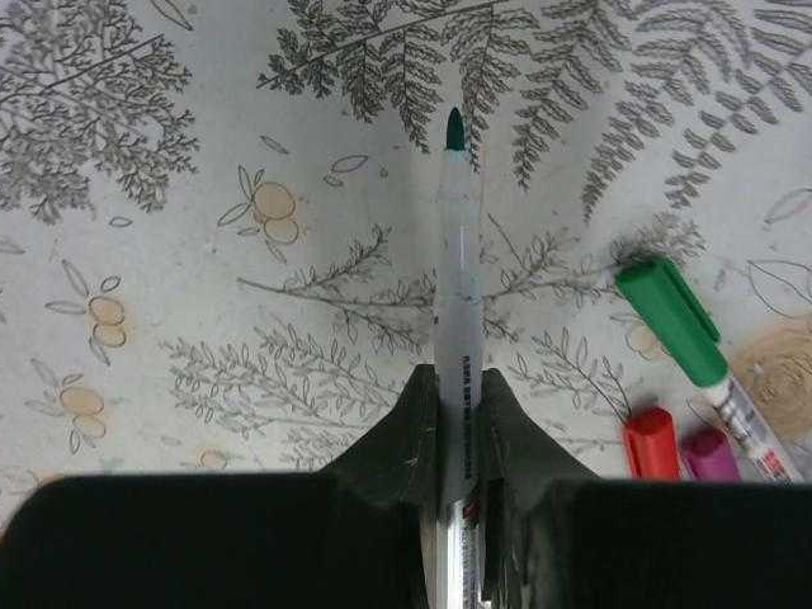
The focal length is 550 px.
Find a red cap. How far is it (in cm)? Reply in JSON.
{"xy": [647, 430], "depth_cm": 16.2}
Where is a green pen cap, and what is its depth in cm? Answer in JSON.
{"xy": [651, 284], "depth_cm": 13.7}
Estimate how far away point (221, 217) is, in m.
0.138
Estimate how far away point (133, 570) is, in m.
0.031
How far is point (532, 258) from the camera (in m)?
0.143
